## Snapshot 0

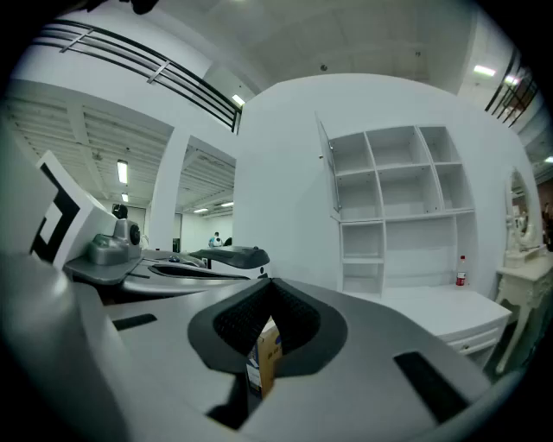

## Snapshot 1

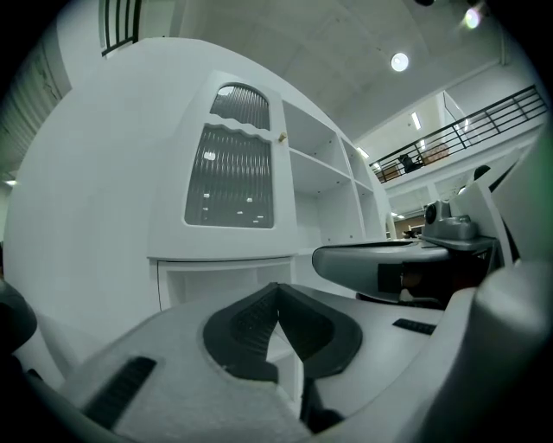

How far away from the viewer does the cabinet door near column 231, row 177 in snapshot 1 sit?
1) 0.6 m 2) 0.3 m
2)
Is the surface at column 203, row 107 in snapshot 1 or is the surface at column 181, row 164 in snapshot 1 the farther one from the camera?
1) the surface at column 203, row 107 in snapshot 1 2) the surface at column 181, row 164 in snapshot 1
1)
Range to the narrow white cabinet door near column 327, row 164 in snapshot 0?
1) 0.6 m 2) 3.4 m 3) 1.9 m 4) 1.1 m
1)
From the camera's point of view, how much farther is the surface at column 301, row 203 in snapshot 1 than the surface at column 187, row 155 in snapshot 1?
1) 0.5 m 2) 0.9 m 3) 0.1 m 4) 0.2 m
1)
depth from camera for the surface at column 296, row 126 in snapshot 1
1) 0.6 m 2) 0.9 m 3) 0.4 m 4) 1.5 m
1)
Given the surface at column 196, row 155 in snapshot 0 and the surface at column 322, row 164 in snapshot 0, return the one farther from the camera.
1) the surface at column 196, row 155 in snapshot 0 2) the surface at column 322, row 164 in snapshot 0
1)
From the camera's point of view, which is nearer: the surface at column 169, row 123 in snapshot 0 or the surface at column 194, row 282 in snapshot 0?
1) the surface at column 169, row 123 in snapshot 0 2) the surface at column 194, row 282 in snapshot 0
2)
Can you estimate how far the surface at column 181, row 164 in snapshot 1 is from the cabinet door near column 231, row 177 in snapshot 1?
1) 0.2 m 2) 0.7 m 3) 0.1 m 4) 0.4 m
3)
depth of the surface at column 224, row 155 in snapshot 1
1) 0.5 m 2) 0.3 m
2)
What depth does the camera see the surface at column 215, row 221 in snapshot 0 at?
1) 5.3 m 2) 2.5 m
1)
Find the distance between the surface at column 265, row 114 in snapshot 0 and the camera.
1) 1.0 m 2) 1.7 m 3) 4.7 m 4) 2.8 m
2)
